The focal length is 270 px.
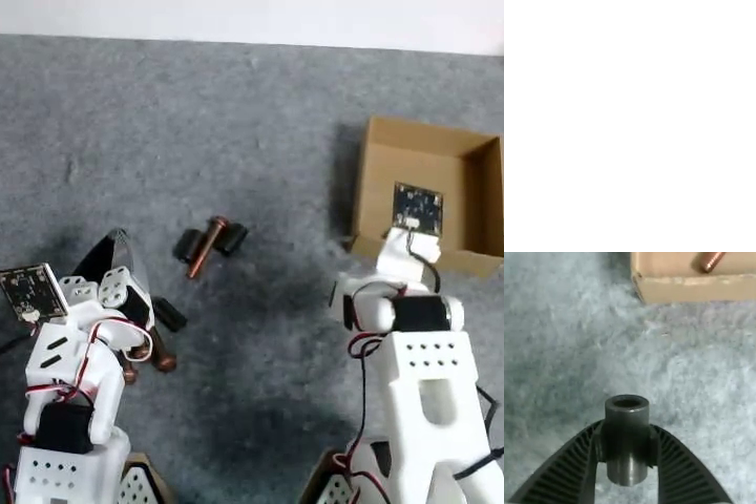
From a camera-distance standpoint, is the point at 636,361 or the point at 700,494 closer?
the point at 700,494

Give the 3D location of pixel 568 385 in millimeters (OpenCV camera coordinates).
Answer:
(-43, 5, 190)

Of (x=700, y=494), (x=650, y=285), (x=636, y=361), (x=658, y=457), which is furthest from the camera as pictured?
(x=636, y=361)

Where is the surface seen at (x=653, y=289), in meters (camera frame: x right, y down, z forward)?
(0.014, -0.051, 0.154)

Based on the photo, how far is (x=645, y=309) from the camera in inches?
7.24

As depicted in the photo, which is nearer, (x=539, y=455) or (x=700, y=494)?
(x=700, y=494)

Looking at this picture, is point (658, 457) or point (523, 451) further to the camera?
point (523, 451)

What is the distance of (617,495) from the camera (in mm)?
184

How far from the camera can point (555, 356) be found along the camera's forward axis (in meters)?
0.192

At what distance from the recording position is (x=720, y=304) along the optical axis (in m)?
0.176

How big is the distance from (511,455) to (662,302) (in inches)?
5.98

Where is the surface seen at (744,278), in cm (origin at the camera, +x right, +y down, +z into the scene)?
(6.2, -5.4, 14.4)

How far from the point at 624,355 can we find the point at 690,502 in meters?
0.120

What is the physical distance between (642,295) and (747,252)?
7.6cm

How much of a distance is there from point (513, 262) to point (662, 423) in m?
0.159

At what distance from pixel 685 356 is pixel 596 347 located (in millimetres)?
62

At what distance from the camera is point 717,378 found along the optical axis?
17.5cm

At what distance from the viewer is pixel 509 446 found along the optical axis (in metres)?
0.195

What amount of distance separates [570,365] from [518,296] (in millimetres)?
64

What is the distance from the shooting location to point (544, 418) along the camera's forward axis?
19.2 centimetres

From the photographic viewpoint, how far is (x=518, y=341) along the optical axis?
19.7cm

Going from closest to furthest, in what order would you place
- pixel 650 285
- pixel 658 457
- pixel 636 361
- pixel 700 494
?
pixel 700 494 → pixel 658 457 → pixel 650 285 → pixel 636 361

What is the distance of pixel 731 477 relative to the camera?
0.565 ft
